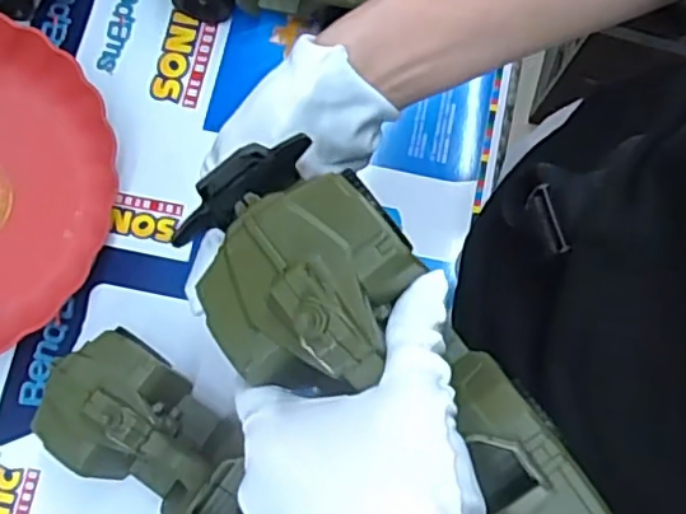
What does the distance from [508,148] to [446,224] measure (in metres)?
0.16

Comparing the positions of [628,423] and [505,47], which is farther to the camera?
[505,47]

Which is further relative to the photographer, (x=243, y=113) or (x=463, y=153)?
(x=463, y=153)

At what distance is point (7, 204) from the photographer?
1.695ft

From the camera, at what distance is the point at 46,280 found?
19.81 inches

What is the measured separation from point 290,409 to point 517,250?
0.444 feet

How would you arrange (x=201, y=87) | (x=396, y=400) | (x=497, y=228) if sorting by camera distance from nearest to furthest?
(x=396, y=400)
(x=497, y=228)
(x=201, y=87)

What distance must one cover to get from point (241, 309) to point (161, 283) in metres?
0.25

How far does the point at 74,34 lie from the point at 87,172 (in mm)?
115

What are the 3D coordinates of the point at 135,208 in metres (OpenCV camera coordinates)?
(-0.149, -0.035, 0.520)

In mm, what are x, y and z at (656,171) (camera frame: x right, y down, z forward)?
(110, -30, 255)

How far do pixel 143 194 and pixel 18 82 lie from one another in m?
0.12

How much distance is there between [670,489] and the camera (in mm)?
270

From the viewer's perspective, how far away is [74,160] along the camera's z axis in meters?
0.52

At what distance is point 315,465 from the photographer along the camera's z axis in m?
0.24

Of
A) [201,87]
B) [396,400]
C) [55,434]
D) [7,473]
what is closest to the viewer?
[396,400]

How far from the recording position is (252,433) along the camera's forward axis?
0.26 meters

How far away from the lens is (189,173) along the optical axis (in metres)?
0.53

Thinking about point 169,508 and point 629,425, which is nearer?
point 629,425

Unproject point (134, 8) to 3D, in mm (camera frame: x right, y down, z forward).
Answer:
(-159, -189, 551)

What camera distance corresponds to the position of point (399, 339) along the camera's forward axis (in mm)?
269

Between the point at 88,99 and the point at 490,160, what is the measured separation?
0.29 meters

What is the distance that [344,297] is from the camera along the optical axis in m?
0.27
